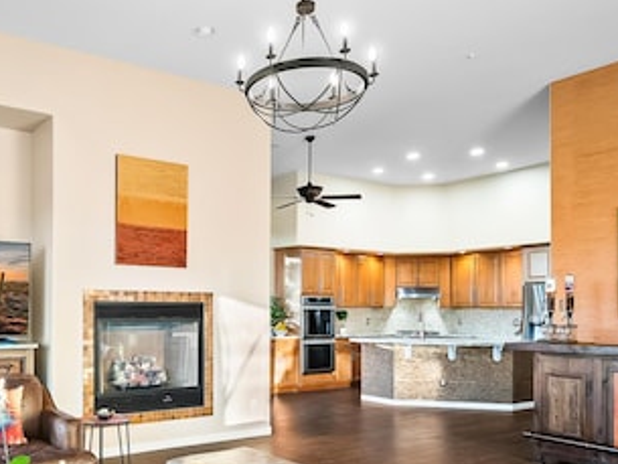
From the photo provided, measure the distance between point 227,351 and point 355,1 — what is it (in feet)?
10.7

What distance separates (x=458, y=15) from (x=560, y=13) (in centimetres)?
73

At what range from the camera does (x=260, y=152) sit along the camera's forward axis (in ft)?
20.8

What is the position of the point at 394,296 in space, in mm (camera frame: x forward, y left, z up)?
(11282, -1453, -1233)

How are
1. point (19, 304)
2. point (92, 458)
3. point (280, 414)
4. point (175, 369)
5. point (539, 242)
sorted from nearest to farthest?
point (92, 458), point (19, 304), point (175, 369), point (280, 414), point (539, 242)

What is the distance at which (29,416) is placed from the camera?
356 cm

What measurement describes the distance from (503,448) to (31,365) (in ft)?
14.4

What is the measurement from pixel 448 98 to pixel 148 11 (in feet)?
11.5

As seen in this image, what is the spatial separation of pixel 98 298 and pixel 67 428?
1729mm

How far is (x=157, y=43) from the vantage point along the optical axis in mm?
5059

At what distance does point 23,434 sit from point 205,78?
3.77 metres

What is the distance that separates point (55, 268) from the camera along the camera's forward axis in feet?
15.6

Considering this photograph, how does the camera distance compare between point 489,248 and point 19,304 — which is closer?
point 19,304

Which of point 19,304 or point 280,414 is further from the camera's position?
point 280,414

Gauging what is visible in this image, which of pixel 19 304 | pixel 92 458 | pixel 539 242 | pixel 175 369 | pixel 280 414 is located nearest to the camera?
pixel 92 458

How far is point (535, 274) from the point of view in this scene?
1021cm

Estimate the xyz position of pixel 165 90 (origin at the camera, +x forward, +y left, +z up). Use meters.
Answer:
(5.67, 1.40, 1.34)

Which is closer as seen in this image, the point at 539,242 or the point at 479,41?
the point at 479,41

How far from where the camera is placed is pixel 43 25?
15.1ft

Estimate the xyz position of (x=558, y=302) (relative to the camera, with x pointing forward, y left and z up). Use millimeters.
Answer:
(6055, -2237, -704)

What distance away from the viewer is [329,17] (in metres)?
4.84

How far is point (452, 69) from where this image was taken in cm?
611

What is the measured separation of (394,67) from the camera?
5.94 m
